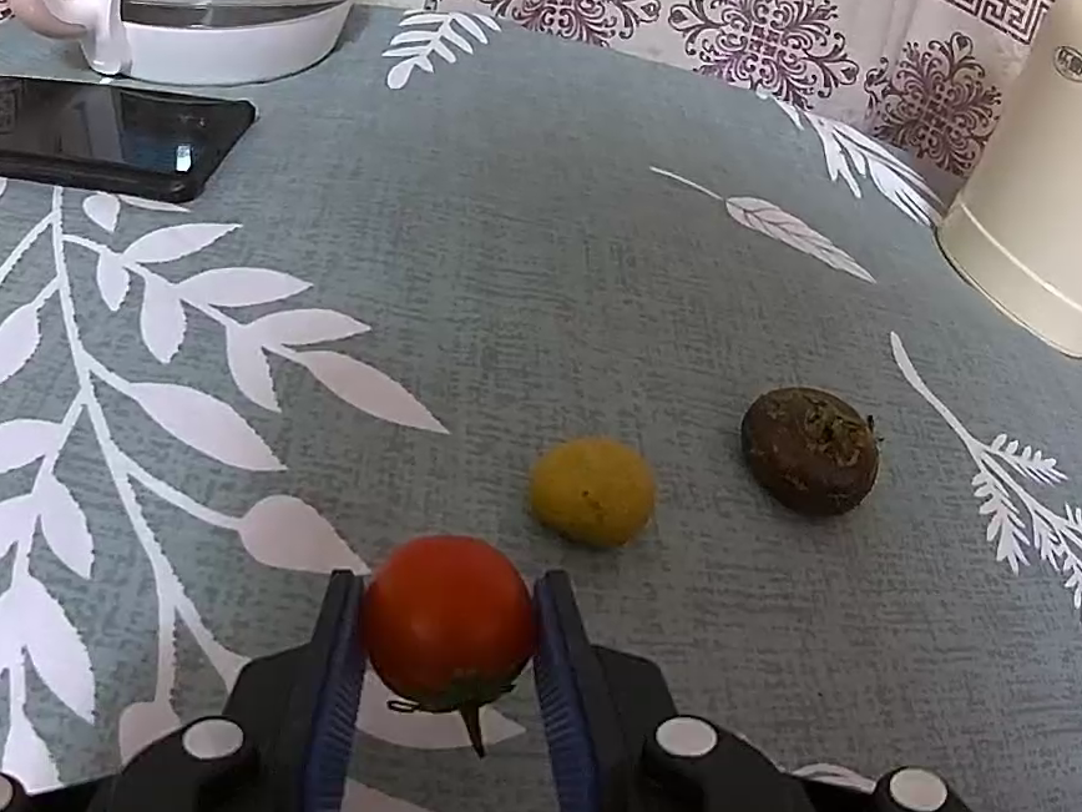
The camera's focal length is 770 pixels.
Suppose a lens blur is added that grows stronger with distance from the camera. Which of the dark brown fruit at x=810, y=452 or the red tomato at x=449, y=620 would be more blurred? The dark brown fruit
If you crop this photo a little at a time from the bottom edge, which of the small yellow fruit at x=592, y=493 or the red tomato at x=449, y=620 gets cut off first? The red tomato
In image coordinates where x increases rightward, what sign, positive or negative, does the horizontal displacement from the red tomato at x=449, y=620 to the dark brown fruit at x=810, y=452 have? Positive
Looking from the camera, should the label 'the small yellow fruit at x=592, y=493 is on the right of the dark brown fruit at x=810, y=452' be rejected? Yes
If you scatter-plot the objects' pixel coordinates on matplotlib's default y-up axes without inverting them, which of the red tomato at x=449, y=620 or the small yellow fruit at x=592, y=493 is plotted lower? The small yellow fruit
